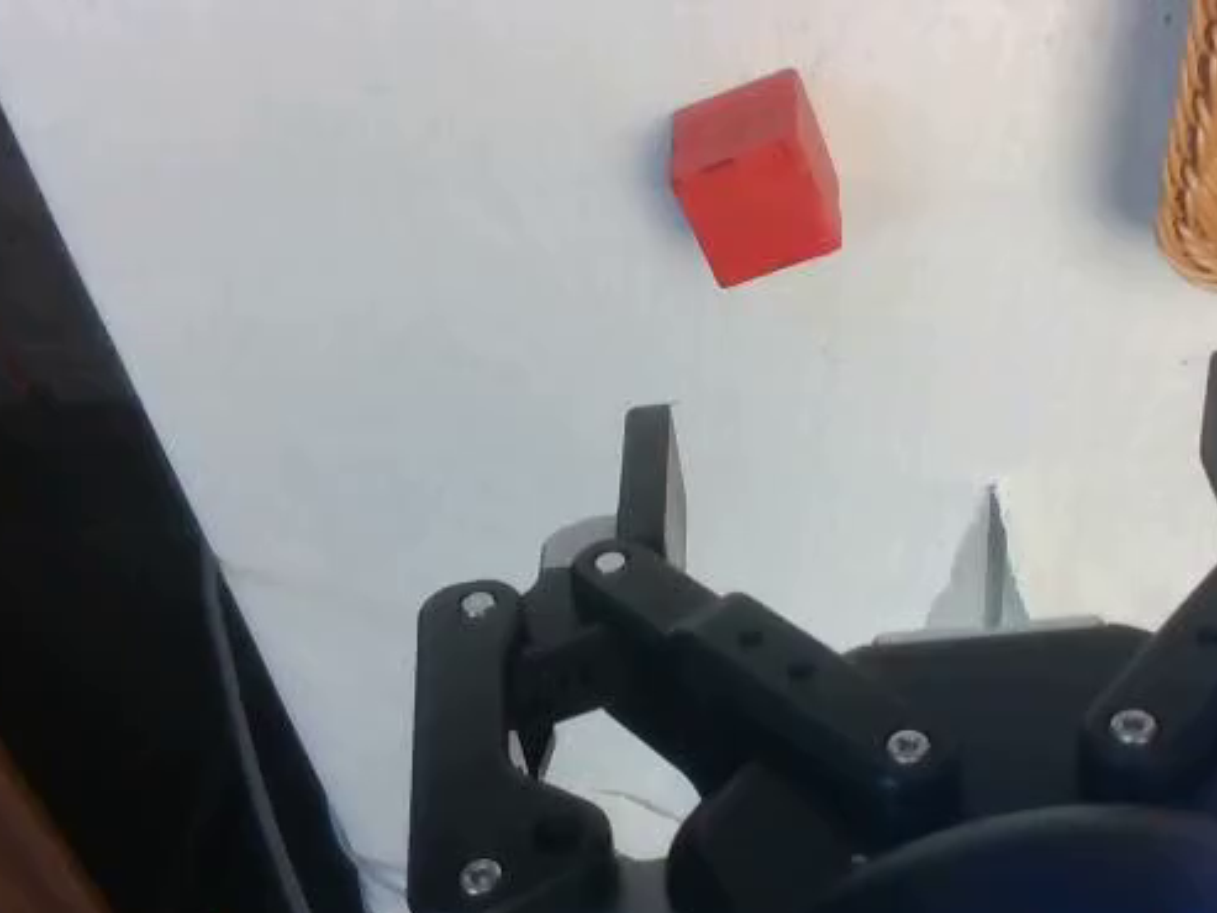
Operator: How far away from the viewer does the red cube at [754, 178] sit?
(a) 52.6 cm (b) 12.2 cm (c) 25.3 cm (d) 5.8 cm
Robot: a
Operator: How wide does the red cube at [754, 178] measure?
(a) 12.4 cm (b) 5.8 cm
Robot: b
